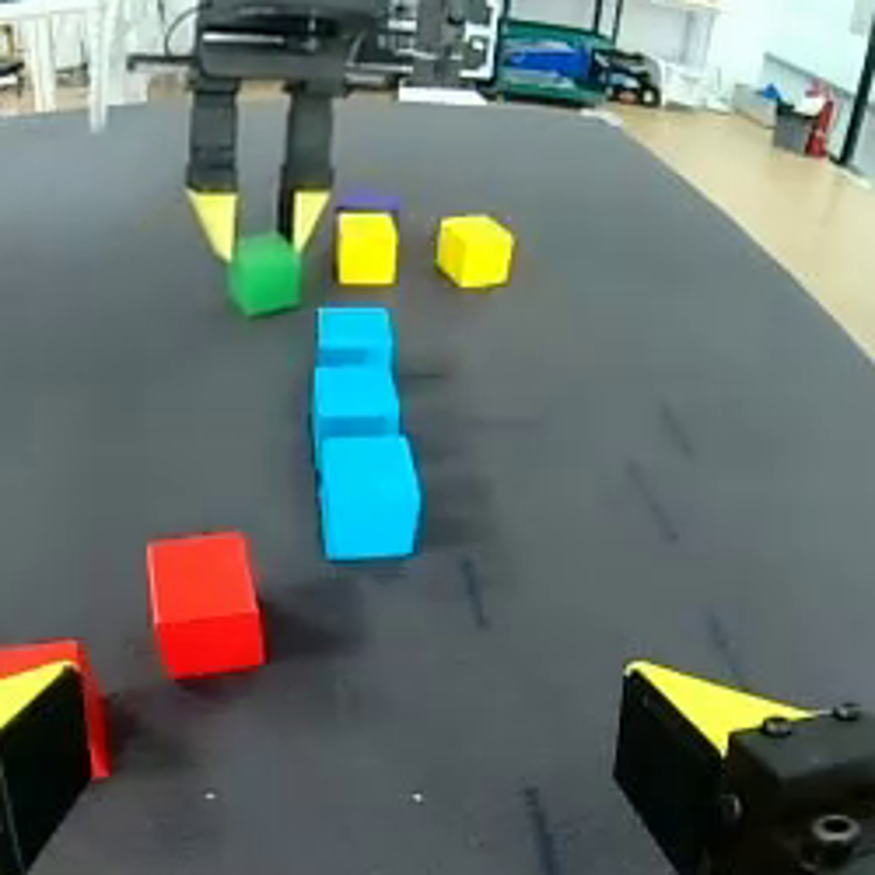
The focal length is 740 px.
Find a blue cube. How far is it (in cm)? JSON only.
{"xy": [369, 477], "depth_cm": 24.2}
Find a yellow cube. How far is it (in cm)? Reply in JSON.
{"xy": [470, 246], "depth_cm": 39.6}
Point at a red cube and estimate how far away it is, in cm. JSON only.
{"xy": [197, 579], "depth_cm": 20.3}
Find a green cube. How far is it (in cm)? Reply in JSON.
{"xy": [267, 267], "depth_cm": 36.2}
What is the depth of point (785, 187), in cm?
301.5
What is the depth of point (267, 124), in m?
0.639
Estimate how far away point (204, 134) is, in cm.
33.3
